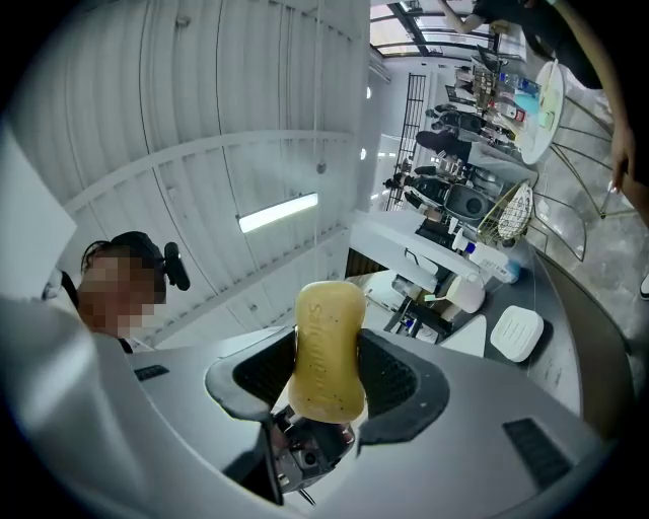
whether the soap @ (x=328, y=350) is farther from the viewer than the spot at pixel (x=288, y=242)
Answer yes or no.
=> No.
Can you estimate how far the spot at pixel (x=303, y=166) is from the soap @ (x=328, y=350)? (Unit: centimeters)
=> Roughly 240.7 cm.
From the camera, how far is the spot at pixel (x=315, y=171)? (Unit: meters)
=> Roughly 2.253 m.
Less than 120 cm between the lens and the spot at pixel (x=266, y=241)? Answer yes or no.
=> No.
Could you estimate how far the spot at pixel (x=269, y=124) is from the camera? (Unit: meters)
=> Roughly 1.380 m.
